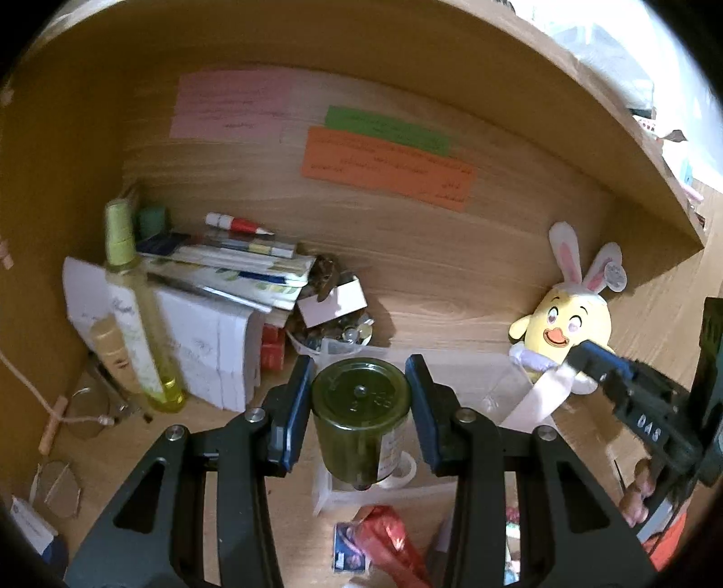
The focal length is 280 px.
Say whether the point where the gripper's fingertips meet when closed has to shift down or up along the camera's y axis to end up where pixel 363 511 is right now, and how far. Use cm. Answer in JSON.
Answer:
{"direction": "down", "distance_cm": 12.5}

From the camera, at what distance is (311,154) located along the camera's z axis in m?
0.29

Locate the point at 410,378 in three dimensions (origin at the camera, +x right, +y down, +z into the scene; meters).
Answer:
(0.020, 0.035, 0.106)

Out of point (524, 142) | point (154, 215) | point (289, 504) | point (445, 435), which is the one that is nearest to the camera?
point (445, 435)

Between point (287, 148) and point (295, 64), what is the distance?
0.10m

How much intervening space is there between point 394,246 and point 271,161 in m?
0.19

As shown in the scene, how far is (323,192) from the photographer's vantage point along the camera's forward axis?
31.2cm

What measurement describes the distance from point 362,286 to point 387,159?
174mm

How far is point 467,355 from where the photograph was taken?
1.025 ft

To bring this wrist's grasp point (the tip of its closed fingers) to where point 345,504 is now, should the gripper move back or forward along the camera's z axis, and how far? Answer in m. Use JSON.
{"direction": "forward", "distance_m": 0.036}

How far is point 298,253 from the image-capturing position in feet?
1.14

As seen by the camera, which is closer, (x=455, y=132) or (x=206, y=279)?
(x=206, y=279)

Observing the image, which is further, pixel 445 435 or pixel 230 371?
pixel 230 371

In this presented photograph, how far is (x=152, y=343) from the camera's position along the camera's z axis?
0.19m

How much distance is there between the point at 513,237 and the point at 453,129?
18.5cm

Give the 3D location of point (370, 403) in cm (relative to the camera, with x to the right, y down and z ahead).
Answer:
(0.4, 4.2, 9.9)

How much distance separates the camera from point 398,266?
0.37 metres

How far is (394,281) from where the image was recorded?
386 millimetres

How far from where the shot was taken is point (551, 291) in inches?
15.38

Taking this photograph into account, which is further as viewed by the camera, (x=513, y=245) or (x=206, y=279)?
(x=513, y=245)

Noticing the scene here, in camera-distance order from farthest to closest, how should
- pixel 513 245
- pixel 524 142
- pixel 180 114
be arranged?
pixel 513 245
pixel 524 142
pixel 180 114

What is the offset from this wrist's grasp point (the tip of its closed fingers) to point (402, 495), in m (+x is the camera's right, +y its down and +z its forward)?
(0.030, 0.111, 0.027)

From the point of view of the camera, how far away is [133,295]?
0.16 meters

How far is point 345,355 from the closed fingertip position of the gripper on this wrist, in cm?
16.7

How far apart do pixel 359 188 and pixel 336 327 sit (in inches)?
6.61

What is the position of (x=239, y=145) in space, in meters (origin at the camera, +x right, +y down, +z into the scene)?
(-0.140, -0.169, 0.266)

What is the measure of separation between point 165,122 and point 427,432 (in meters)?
0.39
